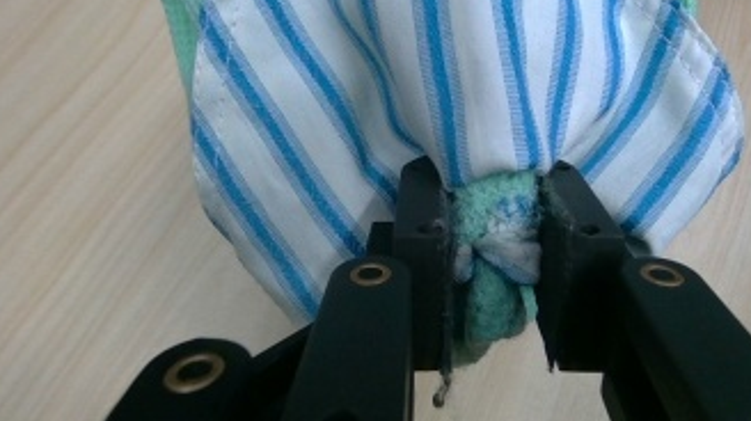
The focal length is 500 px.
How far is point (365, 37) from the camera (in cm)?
9.4
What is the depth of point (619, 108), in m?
0.099
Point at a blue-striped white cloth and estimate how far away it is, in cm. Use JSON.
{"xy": [461, 37], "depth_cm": 8.5}
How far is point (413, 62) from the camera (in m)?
0.087
